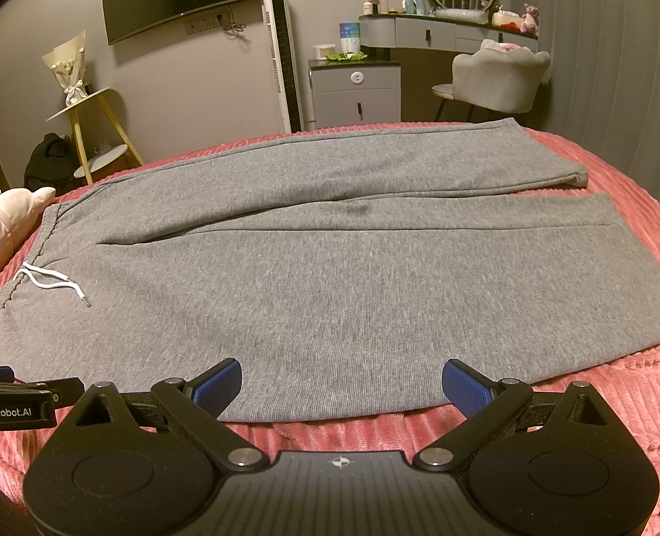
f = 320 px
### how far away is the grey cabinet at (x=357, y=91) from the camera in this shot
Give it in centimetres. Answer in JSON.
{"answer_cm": 129.8}

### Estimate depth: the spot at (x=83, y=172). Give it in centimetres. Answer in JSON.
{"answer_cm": 138.4}

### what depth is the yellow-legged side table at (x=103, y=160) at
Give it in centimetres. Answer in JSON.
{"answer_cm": 151.0}

